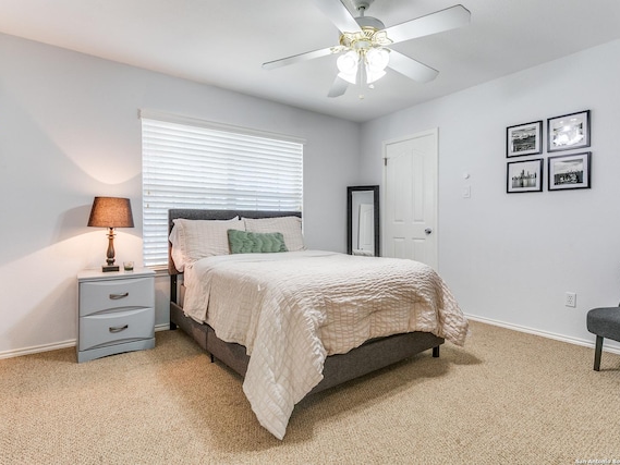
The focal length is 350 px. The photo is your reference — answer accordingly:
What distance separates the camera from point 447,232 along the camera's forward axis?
156 inches

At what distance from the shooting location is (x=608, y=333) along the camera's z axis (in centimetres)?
222

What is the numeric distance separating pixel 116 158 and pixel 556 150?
12.9 feet

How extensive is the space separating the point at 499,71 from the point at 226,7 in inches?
100

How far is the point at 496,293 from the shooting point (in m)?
3.52

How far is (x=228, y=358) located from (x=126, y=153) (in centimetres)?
216

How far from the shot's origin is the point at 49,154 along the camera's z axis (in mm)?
2914

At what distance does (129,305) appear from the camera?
282 centimetres

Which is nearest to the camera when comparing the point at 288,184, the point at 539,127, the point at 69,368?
the point at 69,368

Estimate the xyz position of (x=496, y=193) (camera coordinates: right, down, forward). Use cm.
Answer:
(190, -40, 350)

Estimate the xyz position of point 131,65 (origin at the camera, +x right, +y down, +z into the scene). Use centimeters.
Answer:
(-164, -153, 326)

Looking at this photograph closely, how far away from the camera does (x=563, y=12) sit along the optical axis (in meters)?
2.33

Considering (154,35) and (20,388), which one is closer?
(20,388)

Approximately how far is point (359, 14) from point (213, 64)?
4.87 ft

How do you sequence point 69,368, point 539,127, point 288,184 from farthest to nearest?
point 288,184, point 539,127, point 69,368

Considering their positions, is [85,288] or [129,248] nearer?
[85,288]

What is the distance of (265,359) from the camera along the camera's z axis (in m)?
1.74

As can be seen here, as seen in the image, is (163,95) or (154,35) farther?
(163,95)

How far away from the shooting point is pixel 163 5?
235 cm

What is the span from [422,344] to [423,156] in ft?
8.18

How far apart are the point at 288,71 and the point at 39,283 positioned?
9.21 feet

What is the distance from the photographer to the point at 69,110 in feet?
9.81

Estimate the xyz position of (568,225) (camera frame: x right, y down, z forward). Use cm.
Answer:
(226, -6, 298)
